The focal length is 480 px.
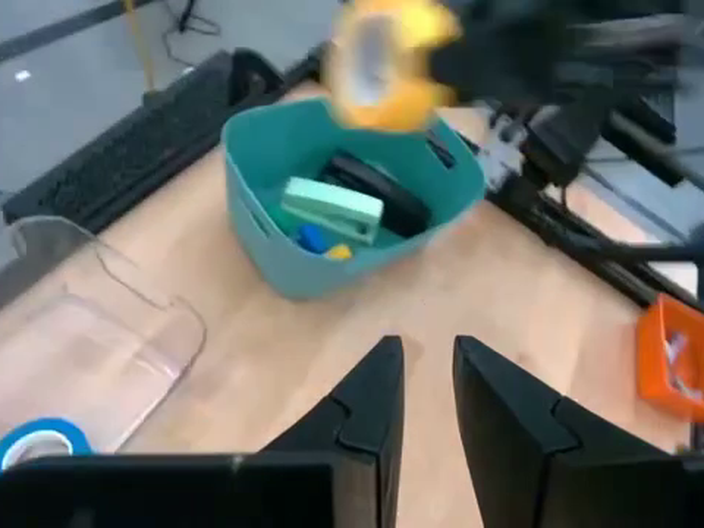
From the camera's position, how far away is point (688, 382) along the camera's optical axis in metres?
0.643

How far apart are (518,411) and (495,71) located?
20.3cm

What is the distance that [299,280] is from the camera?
0.471 m

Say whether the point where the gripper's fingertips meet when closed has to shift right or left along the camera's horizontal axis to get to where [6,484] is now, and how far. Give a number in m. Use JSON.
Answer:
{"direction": "left", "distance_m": 0.044}

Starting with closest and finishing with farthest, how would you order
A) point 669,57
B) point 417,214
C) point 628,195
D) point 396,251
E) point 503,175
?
1. point 669,57
2. point 396,251
3. point 417,214
4. point 503,175
5. point 628,195

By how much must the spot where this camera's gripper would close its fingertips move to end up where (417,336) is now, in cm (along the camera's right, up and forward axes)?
(6.0, -6.4, 44.1)

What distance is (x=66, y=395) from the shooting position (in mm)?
412

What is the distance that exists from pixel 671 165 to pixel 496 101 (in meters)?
0.848

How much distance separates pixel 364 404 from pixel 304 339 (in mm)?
440

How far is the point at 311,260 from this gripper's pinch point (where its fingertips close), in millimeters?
324

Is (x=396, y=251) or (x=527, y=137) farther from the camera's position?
(x=527, y=137)

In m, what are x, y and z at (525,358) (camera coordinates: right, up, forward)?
(0.219, -0.119, 0.582)

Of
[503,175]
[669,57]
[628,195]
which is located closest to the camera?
[669,57]

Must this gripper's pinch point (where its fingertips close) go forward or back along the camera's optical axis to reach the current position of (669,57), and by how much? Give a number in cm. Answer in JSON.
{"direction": "forward", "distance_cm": 9.2}

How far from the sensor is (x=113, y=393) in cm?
42.3

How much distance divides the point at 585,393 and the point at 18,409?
0.598 metres

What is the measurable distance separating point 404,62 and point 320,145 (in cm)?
39.7

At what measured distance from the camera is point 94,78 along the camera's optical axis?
5.809 ft

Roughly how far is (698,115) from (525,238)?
2.051 ft

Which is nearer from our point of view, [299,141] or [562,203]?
[299,141]

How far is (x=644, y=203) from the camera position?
2221 millimetres

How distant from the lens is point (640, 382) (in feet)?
2.013

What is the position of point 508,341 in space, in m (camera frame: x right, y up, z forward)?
(0.198, -0.097, 0.587)

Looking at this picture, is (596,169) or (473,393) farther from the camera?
(596,169)

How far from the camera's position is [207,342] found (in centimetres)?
47.2

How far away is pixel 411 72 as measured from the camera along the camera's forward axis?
0.707 ft

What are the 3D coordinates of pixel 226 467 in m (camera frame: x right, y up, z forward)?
(-0.009, -0.015, 0.036)
